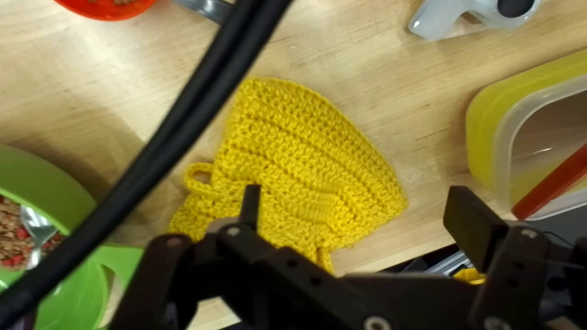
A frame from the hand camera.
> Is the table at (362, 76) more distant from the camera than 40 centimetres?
no
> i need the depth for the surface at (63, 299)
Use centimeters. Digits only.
30.6
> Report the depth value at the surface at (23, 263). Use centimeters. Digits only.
30.0
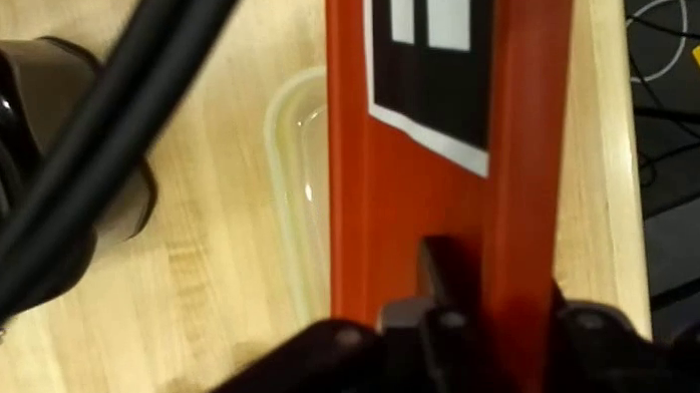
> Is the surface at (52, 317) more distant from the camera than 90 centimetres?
no
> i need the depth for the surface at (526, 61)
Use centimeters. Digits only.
10.7
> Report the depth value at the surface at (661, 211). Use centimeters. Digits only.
64.0
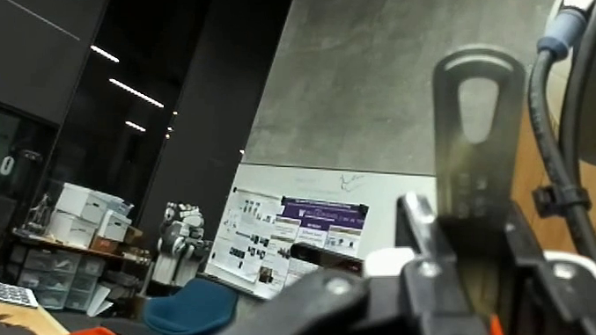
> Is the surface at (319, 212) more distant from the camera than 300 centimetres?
yes
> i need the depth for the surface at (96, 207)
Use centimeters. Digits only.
679.2
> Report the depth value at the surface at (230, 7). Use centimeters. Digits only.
718.8
